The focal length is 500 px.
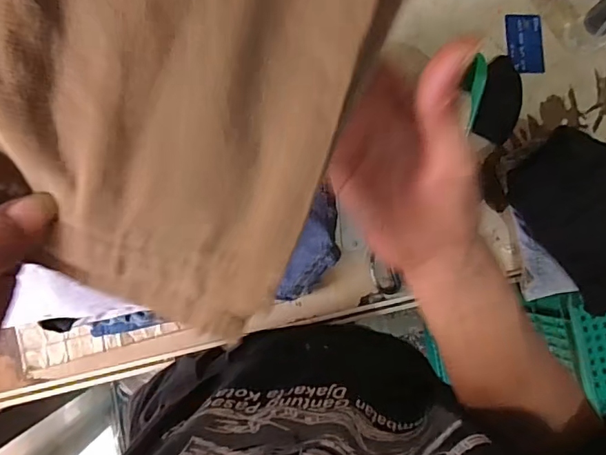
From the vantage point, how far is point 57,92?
192 millimetres

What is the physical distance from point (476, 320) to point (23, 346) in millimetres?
532

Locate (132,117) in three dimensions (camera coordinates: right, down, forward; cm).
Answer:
(-6.4, -4.2, 19.4)

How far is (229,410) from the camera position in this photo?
35.1 centimetres

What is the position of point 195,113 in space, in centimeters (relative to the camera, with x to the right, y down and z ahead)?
(-4.1, -4.4, 19.5)

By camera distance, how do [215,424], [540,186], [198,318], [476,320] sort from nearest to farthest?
[198,318] < [476,320] < [215,424] < [540,186]

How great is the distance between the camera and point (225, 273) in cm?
21.0

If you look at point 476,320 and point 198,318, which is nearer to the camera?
point 198,318

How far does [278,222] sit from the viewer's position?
0.20 meters

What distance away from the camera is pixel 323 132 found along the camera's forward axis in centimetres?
19.8

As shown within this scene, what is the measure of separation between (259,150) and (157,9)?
6.2cm

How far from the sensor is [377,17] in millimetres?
197

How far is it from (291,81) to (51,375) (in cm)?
54.0

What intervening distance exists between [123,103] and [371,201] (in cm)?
14.1

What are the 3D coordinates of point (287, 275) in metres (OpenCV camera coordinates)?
(-0.012, 0.038, 0.409)

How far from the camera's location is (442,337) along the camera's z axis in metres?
0.31

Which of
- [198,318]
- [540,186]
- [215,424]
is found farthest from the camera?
[540,186]

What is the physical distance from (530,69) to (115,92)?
638 millimetres

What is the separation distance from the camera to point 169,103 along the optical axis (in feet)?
0.64

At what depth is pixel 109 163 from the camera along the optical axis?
0.650ft

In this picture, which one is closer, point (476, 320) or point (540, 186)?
point (476, 320)

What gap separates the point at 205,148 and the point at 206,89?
2.2cm
